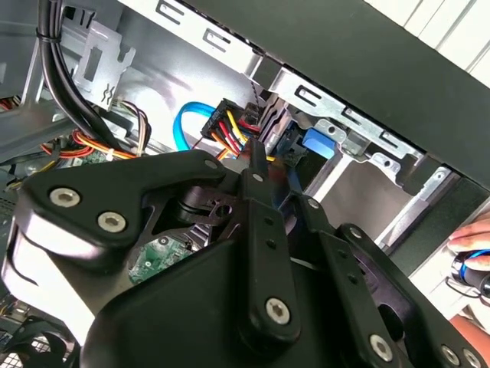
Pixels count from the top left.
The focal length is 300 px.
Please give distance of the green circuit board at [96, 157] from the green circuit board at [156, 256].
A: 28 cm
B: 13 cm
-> B
